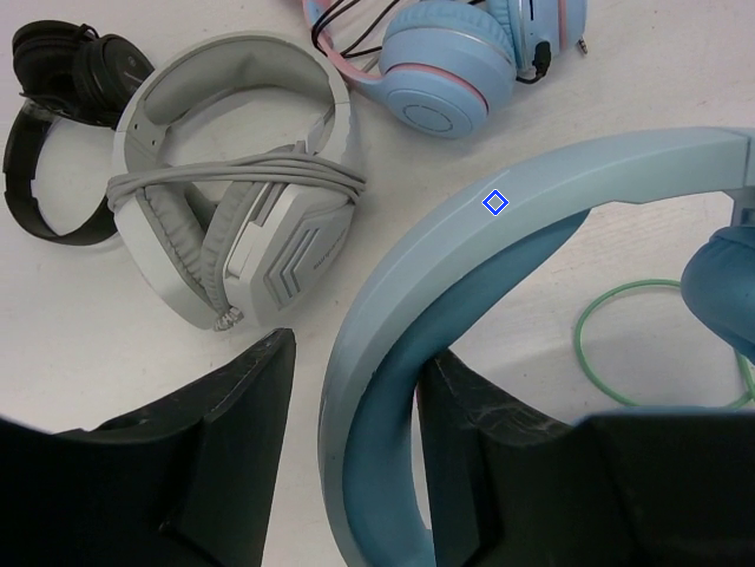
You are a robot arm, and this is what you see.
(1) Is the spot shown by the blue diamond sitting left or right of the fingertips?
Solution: right
